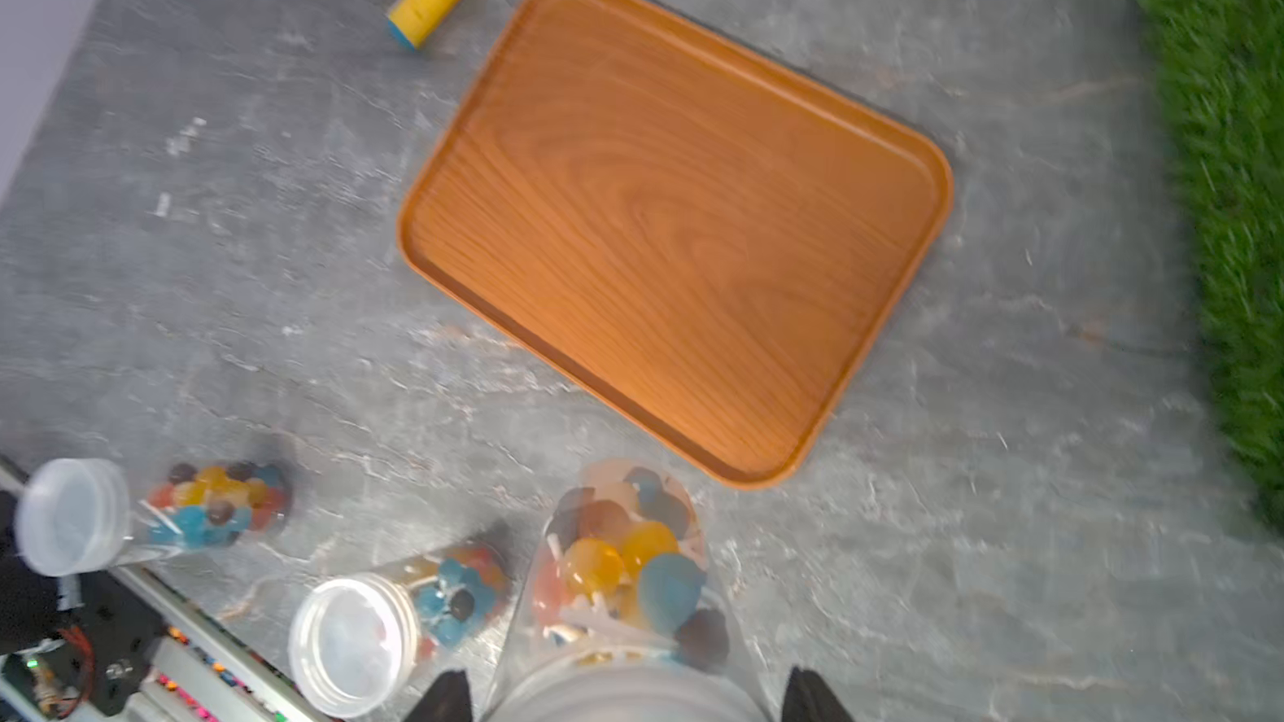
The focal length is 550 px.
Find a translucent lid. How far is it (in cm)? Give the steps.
Pixel: (358, 626)
Endpoints: (291, 635), (415, 656)
Apparent size = √((415 − 291)² + (656 − 635)²) = 126 px
Real size ≈ 5.7 cm
Distance = focal length × real size ÷ apparent size = 550 × 5.7 ÷ 126 = 24.9 cm
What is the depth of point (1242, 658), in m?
0.273
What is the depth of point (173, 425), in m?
0.417
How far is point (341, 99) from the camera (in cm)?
41.9
